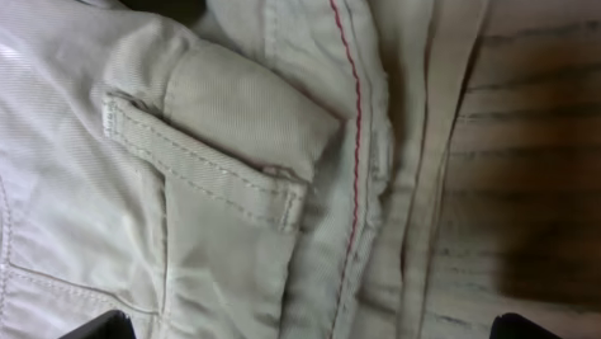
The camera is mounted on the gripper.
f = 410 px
Query: Depth reading at point x=388, y=80 in inches?
Result: Approx. 4.1 inches
Query: the camera and point x=170, y=159 more than 2 inches apart? (yes/no)
Result: Yes
Query: What's the camera depth reading for point x=206, y=99 in inches?
Result: Approx. 3.8 inches
Query: Looking at this photo, what's the depth of point x=520, y=55 in inches?
Result: Approx. 3.6 inches
